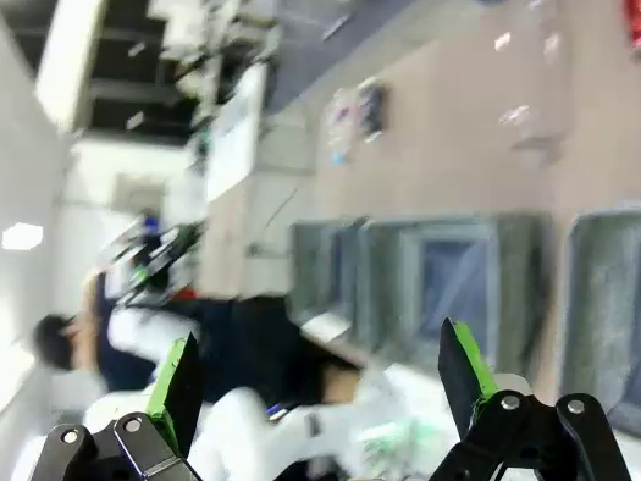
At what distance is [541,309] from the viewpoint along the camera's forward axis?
1.561 ft

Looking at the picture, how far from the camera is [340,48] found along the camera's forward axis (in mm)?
3237

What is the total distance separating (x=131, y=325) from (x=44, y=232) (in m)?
4.523

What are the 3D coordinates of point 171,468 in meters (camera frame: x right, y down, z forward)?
(-0.031, 0.048, 0.081)

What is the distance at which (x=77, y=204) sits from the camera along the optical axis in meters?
5.294

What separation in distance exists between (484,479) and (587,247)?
1.186 feet

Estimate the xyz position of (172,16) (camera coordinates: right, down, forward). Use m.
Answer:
(-1.862, -2.859, 4.964)

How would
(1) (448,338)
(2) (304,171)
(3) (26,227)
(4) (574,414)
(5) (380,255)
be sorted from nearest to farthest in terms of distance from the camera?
(4) (574,414), (1) (448,338), (5) (380,255), (2) (304,171), (3) (26,227)

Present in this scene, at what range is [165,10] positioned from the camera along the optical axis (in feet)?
16.121

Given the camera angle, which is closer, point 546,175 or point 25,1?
point 546,175

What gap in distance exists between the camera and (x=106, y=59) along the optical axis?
5.045 m

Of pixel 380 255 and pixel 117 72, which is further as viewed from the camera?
pixel 117 72

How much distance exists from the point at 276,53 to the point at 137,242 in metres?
4.543

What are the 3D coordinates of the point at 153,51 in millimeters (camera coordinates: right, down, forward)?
(-2200, -2503, 5252)

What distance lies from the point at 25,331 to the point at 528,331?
177.51 inches

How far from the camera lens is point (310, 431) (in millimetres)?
957

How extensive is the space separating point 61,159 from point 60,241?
1077 millimetres

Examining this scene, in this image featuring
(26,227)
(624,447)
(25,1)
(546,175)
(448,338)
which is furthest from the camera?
(25,1)

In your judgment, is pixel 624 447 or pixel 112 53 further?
pixel 112 53

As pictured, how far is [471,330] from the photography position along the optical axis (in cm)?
59.5

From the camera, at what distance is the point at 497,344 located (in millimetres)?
443

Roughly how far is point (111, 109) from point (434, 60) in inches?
219.22

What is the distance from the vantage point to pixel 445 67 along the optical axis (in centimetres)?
69.6
